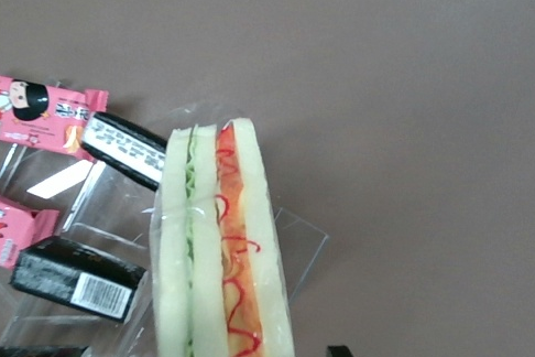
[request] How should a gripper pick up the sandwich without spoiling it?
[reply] Grip it gently by its sides with light, even pressure so the soft bread isn't crushed and the filling stays in.
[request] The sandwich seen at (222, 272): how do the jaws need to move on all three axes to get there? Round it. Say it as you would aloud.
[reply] Right: zero centimetres, up: two centimetres, forward: three centimetres.
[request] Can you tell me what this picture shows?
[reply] A wrapped sandwich lies over a clear plastic container with pink packets and small black boxes, all on a plain brownish-grey surface.
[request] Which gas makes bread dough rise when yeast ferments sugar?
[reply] Carbon dioxide
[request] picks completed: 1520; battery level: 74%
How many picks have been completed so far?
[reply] 1520 picks have been completed so far.
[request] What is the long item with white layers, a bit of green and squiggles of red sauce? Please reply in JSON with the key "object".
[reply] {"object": "sandwich"}
